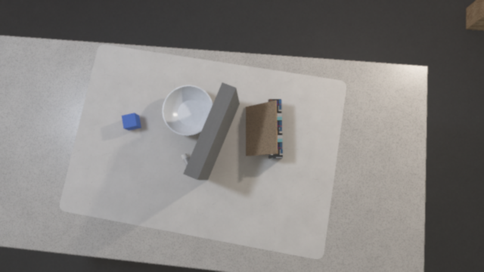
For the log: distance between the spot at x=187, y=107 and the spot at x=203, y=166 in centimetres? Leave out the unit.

21.5

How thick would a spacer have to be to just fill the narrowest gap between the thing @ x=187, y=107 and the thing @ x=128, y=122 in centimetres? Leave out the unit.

6.7

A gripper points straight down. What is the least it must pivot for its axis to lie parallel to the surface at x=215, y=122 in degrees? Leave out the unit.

90

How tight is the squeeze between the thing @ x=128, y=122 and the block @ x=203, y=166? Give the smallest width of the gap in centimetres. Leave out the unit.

17.4

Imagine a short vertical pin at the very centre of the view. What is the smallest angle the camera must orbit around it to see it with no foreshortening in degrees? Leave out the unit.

81

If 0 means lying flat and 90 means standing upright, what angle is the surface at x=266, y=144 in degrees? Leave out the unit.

41

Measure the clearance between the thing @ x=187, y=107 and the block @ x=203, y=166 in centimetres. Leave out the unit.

1.2

